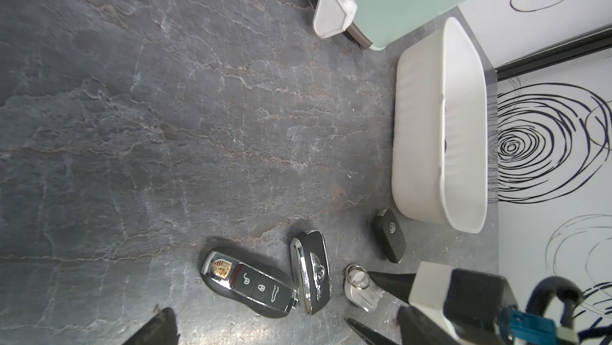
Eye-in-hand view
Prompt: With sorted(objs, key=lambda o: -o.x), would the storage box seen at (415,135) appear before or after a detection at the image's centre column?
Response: before

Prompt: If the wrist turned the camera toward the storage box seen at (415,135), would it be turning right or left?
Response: right

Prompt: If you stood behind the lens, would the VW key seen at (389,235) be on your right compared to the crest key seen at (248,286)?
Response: yes

